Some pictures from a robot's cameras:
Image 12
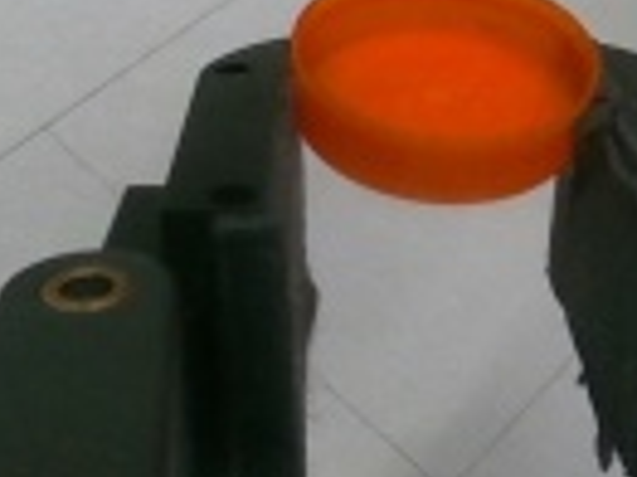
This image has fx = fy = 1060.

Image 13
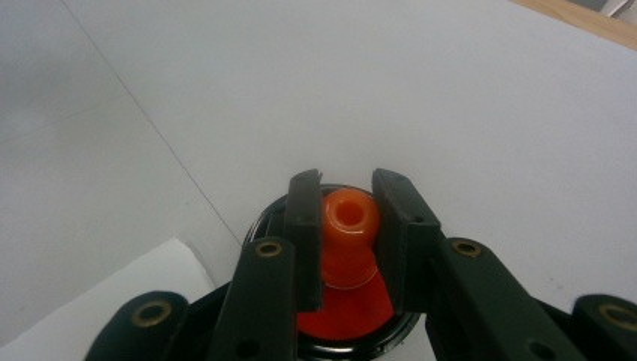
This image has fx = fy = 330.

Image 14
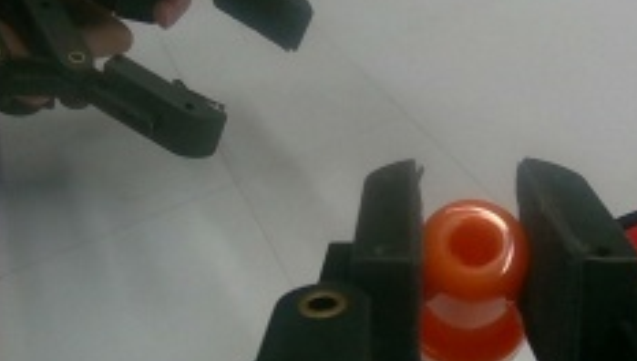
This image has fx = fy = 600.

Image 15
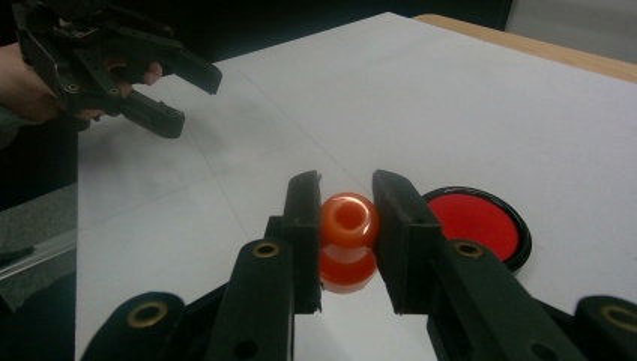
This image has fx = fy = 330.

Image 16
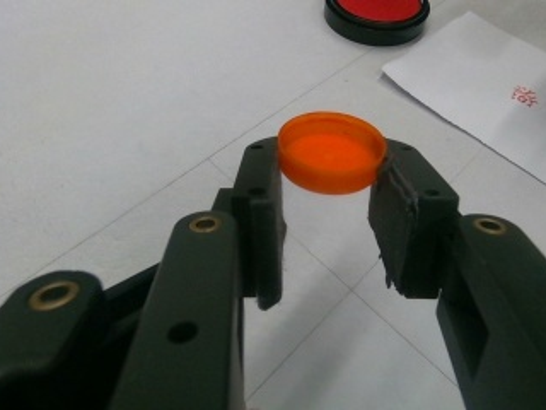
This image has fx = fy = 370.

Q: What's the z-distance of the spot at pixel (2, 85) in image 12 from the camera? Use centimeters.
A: About 18.8 centimeters
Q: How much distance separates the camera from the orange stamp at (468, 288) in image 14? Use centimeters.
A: About 8.8 centimeters
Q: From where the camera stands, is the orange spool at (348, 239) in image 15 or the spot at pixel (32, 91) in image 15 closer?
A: The orange spool at (348, 239) in image 15
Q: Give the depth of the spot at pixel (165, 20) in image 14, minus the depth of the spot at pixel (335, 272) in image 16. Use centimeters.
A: 11.5 centimeters
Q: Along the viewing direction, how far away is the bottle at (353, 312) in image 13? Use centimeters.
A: About 10.9 centimeters
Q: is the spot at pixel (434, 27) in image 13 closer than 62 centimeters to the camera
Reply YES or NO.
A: YES
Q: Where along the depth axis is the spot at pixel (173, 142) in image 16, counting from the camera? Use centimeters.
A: About 18.9 centimeters
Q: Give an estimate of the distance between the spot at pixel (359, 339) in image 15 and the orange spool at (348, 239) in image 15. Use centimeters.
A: About 10.0 centimeters
